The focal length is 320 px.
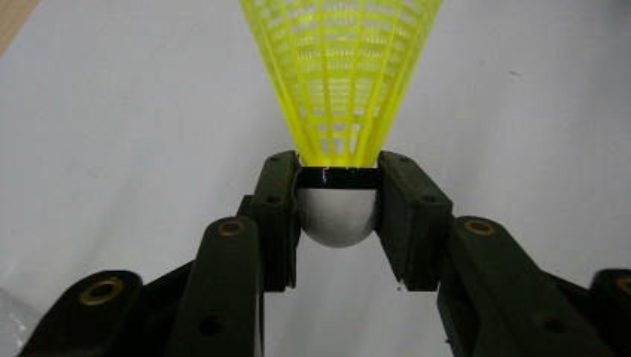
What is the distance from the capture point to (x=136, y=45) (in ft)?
0.809

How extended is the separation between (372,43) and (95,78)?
251 mm

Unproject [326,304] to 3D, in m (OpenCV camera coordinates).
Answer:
(0.007, 0.066, 0.168)

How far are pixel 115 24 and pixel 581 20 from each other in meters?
0.332

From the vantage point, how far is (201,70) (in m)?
0.229

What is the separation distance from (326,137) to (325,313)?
119 millimetres

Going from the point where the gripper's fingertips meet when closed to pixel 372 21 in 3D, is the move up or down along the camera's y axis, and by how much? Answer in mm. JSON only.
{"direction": "up", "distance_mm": 40}

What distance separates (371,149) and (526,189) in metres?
0.135

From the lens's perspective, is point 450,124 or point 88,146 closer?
point 450,124

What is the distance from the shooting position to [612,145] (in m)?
0.172

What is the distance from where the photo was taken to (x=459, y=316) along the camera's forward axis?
6.1 cm

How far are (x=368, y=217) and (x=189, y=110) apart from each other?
17.7 centimetres

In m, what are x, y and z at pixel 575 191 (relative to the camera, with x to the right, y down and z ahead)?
(0.137, 0.007, 0.168)

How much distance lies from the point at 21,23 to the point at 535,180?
406 millimetres

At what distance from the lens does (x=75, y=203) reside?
210 millimetres

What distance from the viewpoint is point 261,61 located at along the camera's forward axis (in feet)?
0.735

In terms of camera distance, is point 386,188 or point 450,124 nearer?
point 386,188

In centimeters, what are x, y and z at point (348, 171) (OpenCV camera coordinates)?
(0.9, -0.2, 8.0)

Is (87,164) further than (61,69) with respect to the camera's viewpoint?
No

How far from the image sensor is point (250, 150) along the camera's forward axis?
7.99 inches

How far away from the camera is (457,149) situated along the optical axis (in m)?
0.184

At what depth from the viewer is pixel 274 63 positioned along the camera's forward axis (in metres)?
0.075

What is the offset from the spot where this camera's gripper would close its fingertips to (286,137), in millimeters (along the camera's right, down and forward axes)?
(-28, -32, 89)

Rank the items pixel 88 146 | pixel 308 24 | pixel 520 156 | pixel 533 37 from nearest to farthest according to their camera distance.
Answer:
pixel 308 24 → pixel 520 156 → pixel 533 37 → pixel 88 146

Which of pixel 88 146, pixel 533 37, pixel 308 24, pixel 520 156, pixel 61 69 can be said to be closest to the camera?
pixel 308 24

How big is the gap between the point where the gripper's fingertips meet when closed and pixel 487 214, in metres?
0.101

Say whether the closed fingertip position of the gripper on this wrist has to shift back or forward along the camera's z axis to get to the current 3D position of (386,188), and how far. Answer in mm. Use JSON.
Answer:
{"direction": "back", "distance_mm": 29}
